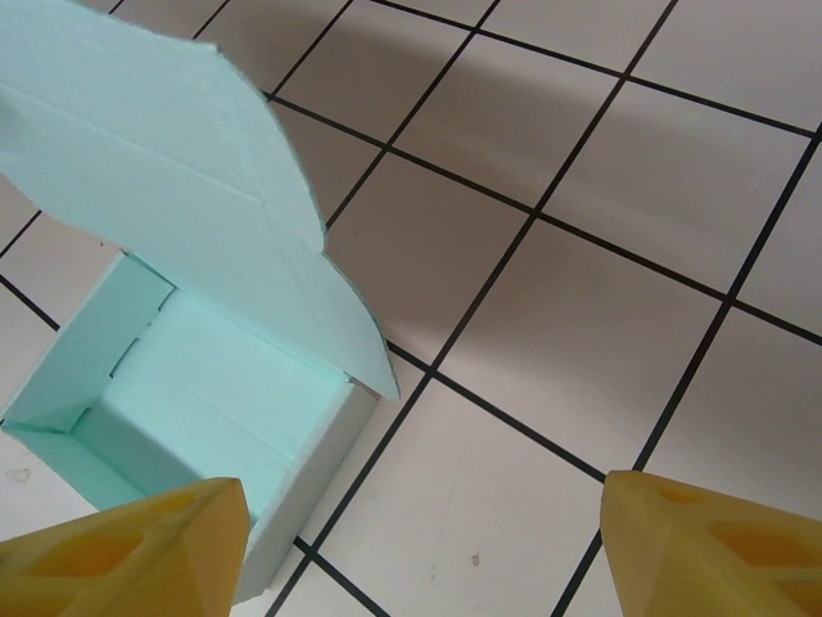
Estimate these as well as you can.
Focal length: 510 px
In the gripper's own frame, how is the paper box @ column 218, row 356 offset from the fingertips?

0.108 metres to the left / 0.073 metres down / 0.170 metres forward.

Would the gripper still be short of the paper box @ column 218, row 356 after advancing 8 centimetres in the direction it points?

Yes.

